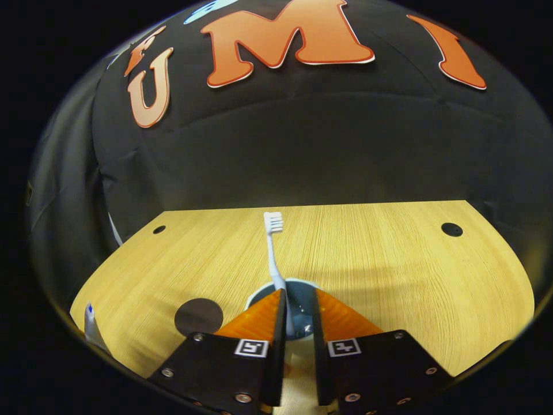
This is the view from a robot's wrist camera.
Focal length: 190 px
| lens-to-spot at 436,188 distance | 40.4 cm. |
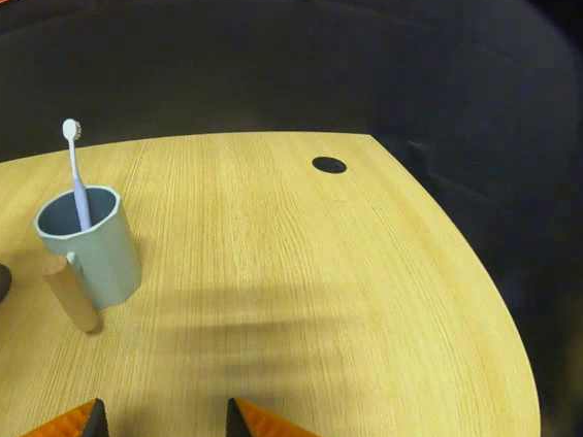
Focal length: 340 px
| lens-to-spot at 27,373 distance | 16.9 cm. |
